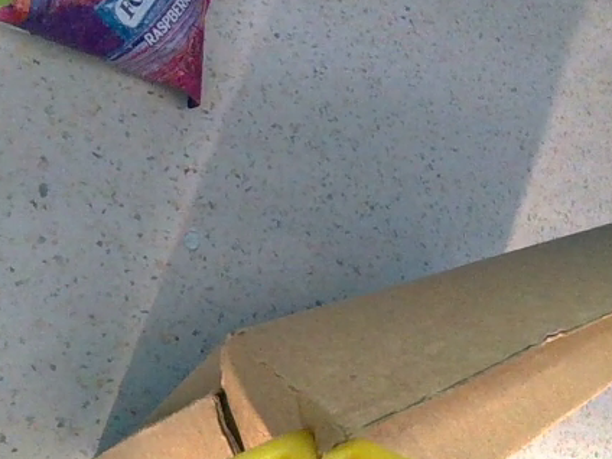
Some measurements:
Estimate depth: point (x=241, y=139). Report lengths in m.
Around 0.28 m.
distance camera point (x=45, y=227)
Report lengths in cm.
Looks like 22 cm.
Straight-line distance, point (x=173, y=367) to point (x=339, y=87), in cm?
approx 18 cm
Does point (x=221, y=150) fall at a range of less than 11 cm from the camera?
no
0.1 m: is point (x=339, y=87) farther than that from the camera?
yes
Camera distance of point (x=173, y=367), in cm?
Its depth is about 23 cm.
